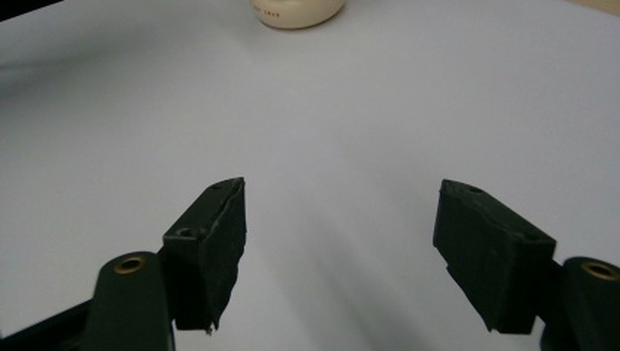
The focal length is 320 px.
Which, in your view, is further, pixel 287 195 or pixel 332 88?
pixel 332 88

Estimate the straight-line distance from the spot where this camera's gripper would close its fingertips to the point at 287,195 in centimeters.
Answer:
9.7

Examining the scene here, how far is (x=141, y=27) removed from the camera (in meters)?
0.378

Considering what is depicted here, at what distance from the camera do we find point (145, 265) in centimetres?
6.7

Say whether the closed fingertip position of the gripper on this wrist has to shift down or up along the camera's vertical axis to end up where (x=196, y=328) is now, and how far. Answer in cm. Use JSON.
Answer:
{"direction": "down", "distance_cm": 2.9}

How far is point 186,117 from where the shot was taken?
0.266 metres

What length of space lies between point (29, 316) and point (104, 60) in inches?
10.51

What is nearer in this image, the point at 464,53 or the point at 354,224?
the point at 354,224

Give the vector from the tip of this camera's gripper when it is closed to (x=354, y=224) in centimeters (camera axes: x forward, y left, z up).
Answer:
(7.5, -1.8, -2.2)

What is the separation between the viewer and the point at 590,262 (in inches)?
2.60

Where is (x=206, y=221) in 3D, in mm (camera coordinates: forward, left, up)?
(75, 24, -11)

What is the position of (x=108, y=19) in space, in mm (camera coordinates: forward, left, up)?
(401, 255, 198)

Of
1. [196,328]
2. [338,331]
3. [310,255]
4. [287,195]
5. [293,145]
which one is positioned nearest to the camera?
[196,328]

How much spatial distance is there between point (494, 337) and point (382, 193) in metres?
0.091

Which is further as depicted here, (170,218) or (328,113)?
(328,113)

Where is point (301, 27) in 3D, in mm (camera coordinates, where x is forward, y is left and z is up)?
(321, 8, 150)

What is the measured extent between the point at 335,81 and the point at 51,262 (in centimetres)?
23.9

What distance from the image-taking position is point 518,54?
257mm

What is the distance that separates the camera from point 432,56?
271 millimetres

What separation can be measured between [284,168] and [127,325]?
6.72 inches

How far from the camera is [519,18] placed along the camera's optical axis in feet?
0.939

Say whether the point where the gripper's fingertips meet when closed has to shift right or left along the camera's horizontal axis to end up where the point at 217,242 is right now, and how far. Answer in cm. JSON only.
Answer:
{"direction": "left", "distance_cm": 3.1}

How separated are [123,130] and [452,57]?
0.934ft

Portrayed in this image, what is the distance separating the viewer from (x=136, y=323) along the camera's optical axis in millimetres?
52

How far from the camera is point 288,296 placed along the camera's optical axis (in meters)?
0.168

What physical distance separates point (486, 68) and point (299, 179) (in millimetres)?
177

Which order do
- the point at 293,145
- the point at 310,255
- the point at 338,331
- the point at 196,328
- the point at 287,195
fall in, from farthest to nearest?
the point at 293,145
the point at 287,195
the point at 310,255
the point at 338,331
the point at 196,328
